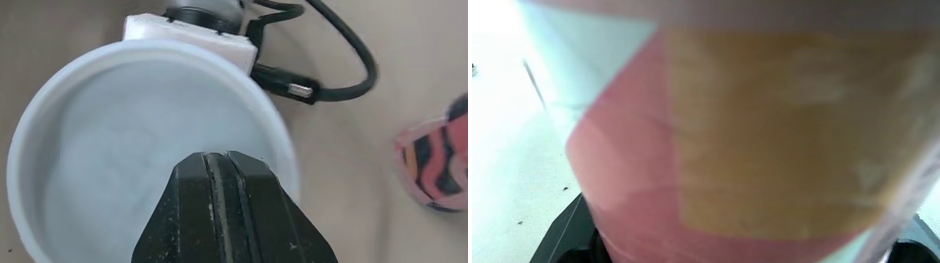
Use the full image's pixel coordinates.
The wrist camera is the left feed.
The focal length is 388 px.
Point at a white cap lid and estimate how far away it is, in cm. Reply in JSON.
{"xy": [133, 187], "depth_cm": 10.6}
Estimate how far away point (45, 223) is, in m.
0.097
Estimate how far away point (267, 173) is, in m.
0.081
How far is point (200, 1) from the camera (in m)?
0.198
